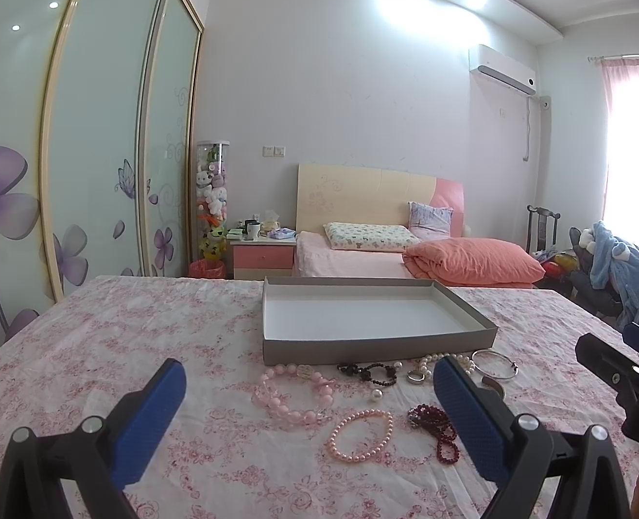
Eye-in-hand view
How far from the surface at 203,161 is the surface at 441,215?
1.95 metres
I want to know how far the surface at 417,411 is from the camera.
0.25 metres
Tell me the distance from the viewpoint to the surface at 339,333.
0.40 metres
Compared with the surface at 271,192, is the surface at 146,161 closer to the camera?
Yes
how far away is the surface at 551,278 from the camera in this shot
1.91 metres
